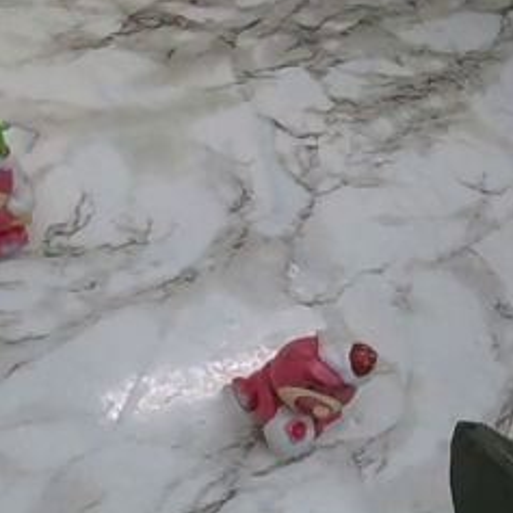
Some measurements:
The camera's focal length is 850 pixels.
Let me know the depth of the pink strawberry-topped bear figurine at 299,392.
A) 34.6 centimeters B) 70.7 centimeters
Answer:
A
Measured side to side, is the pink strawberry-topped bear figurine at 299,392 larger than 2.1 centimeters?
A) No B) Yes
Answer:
B
